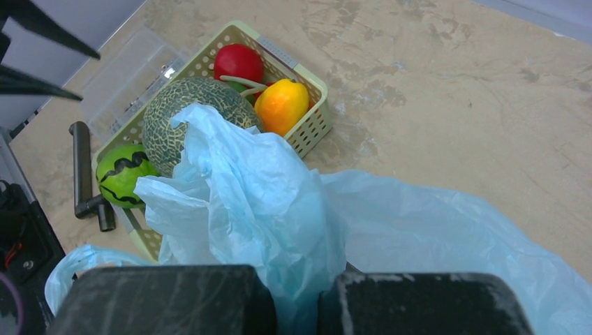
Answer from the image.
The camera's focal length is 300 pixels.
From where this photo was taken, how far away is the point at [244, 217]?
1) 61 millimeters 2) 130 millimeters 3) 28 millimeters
1) 61 millimeters
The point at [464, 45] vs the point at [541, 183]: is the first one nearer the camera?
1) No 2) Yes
1) No
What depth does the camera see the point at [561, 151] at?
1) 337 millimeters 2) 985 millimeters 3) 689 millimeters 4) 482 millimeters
1) 337 millimeters
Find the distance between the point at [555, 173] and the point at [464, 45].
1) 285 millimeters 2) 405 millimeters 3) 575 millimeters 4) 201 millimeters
4) 201 millimeters
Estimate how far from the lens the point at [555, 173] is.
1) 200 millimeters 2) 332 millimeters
2) 332 millimeters
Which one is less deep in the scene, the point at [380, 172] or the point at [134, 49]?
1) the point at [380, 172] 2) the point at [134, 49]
1) the point at [380, 172]
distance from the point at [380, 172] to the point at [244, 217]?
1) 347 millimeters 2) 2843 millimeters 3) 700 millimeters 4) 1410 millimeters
1) 347 millimeters
